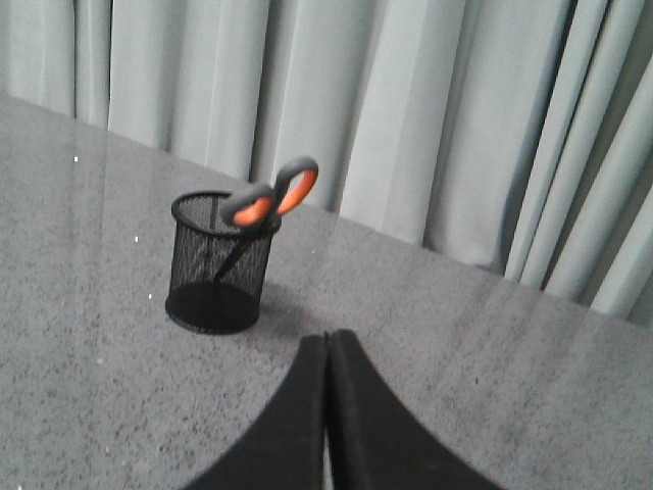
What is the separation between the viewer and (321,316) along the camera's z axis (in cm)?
47.6

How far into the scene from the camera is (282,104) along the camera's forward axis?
2.330ft

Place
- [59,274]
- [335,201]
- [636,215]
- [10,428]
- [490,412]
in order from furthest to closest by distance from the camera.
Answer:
[335,201], [636,215], [59,274], [490,412], [10,428]

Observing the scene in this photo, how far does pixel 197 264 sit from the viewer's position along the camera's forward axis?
0.393 meters

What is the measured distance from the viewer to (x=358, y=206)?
2.332ft

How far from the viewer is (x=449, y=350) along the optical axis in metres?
0.472

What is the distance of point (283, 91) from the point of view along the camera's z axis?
707 mm

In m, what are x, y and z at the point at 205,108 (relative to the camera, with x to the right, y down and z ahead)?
(-0.194, -0.195, 0.780)

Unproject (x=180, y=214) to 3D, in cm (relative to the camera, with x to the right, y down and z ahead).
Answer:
(-11.7, -1.5, 39.1)

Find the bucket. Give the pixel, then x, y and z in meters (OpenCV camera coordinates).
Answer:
(219, 263), at (-0.087, 0.023, 0.391)

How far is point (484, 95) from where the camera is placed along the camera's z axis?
63.6cm

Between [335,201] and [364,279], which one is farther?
[335,201]

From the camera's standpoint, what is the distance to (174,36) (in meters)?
0.767

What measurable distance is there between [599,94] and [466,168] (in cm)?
17.2

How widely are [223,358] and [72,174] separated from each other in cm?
39.8

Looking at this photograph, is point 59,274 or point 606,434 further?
point 59,274

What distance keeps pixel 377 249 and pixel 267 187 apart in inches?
12.84

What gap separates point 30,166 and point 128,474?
49.5 cm
